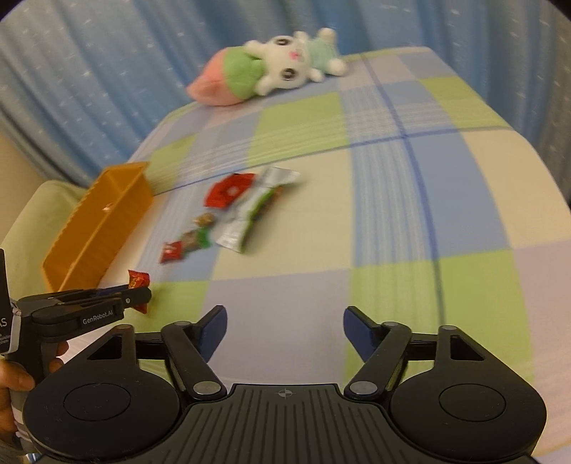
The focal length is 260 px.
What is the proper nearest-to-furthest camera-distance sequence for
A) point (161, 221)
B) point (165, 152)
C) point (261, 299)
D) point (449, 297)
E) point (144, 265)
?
point (449, 297) < point (261, 299) < point (144, 265) < point (161, 221) < point (165, 152)

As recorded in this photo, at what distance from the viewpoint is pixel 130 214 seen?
0.385 metres

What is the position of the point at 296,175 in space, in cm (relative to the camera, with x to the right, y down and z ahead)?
(1.4, -8.4, 30.3)

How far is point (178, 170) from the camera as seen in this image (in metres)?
0.451

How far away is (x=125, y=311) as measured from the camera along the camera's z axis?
0.303 meters

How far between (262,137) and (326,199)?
19.1 centimetres

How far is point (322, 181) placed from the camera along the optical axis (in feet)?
0.978

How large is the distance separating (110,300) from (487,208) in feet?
1.174

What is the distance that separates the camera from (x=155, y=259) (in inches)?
13.21

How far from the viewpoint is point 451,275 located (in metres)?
0.185

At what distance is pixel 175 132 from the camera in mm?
589

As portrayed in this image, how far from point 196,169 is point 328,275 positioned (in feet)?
1.027

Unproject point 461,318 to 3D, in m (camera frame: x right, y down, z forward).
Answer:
(0.133, 0.054, 0.164)

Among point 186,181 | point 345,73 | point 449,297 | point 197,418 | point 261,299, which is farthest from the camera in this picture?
point 345,73

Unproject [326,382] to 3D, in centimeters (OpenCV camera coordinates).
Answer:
(3.1, 10.0, 17.9)

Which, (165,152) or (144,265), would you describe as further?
(165,152)

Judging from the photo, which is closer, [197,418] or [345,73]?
[197,418]

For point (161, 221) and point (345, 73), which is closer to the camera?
point (161, 221)

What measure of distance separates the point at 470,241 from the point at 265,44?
0.509m

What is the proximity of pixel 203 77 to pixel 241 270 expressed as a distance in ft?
1.459

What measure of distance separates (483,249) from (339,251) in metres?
0.133

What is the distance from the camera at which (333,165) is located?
0.306 metres

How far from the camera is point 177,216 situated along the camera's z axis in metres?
0.371
